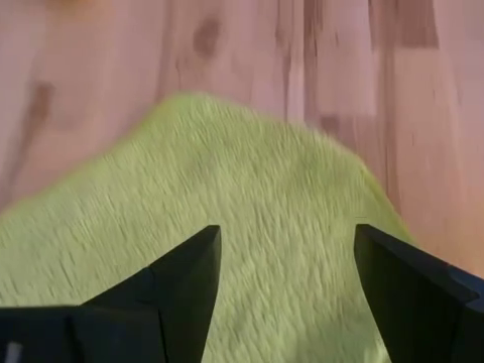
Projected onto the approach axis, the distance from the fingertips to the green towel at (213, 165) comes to 0.096 m.
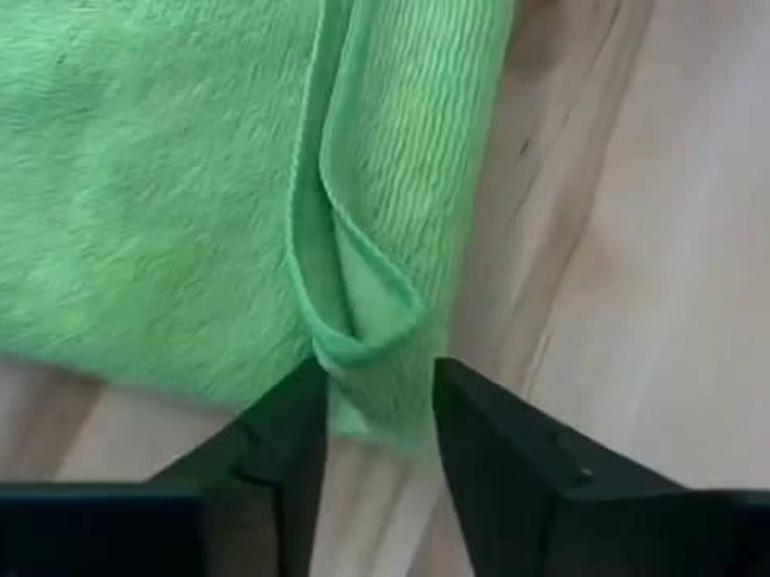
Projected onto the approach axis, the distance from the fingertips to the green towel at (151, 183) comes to 0.032 m.
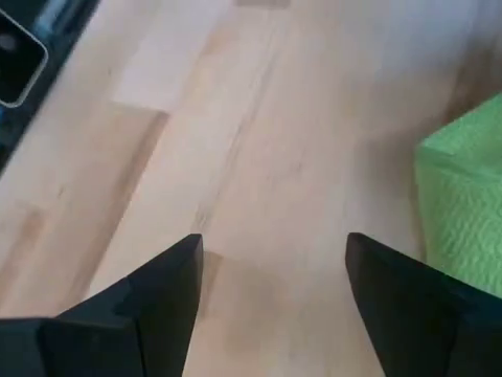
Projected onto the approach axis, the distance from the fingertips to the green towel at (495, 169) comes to 0.015 m.
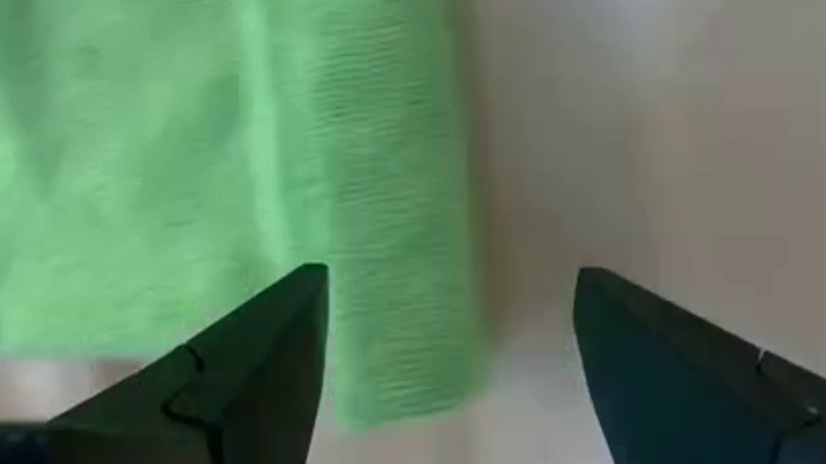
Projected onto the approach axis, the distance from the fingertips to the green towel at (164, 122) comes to 0.070 m.
